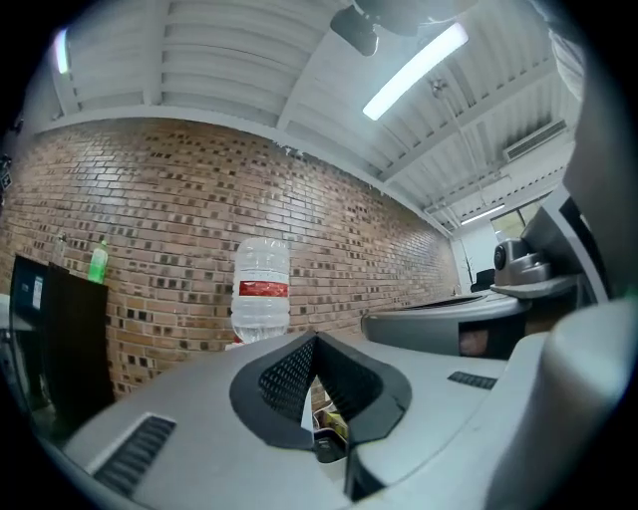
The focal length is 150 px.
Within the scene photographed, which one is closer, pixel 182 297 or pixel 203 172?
pixel 182 297

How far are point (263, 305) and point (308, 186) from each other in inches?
46.27

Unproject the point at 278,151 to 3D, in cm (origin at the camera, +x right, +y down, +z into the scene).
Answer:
(-42.2, -102.6, 135.7)

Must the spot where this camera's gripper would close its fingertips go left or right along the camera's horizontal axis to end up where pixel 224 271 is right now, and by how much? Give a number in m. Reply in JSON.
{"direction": "left", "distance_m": 0.532}

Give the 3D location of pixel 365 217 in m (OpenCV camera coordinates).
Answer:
(0.519, -0.384, 1.648)

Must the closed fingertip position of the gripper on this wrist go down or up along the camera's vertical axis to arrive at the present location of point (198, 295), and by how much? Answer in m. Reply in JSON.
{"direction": "down", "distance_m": 0.173}

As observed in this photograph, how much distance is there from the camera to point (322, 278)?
3.478ft

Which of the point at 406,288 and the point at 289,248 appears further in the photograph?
the point at 406,288

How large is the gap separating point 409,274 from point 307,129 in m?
2.124

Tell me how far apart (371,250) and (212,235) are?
1355 mm

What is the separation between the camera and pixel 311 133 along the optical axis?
1.489 meters

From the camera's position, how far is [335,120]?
4.368 ft

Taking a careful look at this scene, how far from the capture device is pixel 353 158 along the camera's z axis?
72.46 inches

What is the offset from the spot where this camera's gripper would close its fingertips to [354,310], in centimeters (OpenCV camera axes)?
(25.8, 40.1, 98.5)

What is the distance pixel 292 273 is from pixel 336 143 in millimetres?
1665

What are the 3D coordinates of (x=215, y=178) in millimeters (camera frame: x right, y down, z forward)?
(-758, -531, 909)

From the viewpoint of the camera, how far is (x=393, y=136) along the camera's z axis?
1.489 meters

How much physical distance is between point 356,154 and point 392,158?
1.793ft

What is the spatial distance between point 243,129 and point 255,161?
0.560 metres

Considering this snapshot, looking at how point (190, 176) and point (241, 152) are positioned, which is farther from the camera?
point (241, 152)

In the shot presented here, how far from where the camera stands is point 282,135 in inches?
55.14

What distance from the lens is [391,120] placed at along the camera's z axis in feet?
4.221

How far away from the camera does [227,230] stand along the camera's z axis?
0.837 metres

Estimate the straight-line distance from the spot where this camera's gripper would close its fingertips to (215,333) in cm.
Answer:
80.9

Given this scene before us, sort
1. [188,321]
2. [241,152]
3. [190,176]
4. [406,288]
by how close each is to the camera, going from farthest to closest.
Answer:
[406,288]
[241,152]
[190,176]
[188,321]

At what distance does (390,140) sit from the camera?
1.552 meters

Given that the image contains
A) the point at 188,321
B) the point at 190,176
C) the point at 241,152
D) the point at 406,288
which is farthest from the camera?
the point at 406,288
